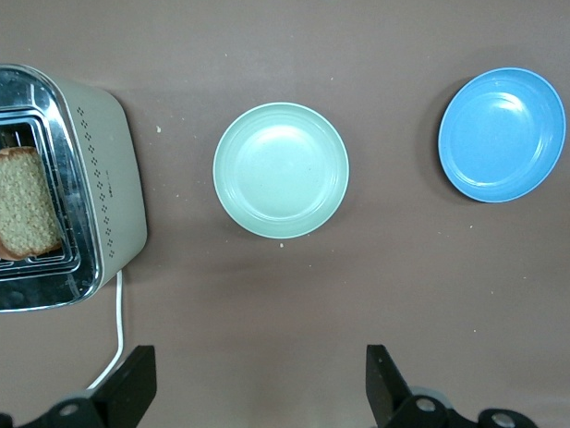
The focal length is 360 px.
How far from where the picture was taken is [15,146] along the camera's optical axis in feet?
1.177

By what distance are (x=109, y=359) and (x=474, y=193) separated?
65.4cm

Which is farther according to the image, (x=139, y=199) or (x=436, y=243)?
(x=436, y=243)

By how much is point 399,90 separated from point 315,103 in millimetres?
129

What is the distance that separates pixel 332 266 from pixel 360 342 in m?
0.150

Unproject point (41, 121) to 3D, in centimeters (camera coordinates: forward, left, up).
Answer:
(34.2, 23.5, 8.9)

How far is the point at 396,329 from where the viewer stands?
0.618 metres

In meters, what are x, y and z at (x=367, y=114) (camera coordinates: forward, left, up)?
(0.542, -0.124, 0.151)

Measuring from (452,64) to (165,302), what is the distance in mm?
581

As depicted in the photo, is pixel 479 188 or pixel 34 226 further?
pixel 479 188

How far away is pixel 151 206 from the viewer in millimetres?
548

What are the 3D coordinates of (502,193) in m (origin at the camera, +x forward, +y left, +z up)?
(0.564, -0.344, 0.032)

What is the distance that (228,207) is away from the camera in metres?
0.537

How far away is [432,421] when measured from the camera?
9.6cm

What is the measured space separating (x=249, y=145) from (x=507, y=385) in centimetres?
63.7

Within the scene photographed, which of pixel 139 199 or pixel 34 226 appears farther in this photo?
pixel 139 199

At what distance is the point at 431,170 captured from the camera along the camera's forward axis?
565 millimetres

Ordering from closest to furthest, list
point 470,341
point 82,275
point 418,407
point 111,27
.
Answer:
point 418,407
point 82,275
point 111,27
point 470,341

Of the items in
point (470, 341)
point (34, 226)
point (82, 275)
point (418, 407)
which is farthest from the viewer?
point (470, 341)

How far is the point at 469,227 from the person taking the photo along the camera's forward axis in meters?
0.588

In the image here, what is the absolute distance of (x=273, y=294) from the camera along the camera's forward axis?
1.937 feet

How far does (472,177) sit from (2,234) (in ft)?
1.996

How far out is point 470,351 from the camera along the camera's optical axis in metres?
0.636
